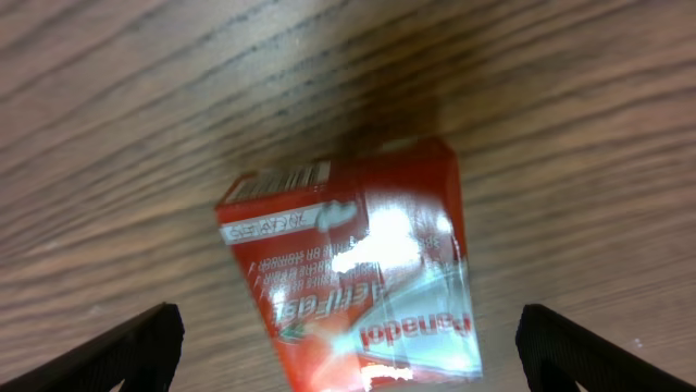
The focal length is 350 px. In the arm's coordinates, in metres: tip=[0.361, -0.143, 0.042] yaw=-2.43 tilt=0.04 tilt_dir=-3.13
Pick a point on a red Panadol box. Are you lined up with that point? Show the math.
Red Panadol box: pixel (342, 230)
Going straight down, the gripper lands at: (343, 288)
Offset right in the image: about -0.001 m
Offset up in the image: about 0.019 m
Image right, in the arm's axes = (cos(yaw), sin(yaw)) = (cos(-2.43), sin(-2.43)) = (-0.757, -0.653)
Image up, in the arm's axes = (-sin(yaw), cos(yaw)) = (0.653, -0.757)
Move = offset right * image right + offset up * image up = -0.001 * (-0.757, -0.653) + 0.019 * (0.653, -0.757) = (0.013, -0.014) m
Target = tip + move = (0.361, -0.143) + (0.013, -0.014) = (0.374, -0.157) m
Length of the move = sqrt(0.013^2 + (-0.014)^2) = 0.019 m
Lined up (within 0.02 m)? 0.019 < 0.02, so yes
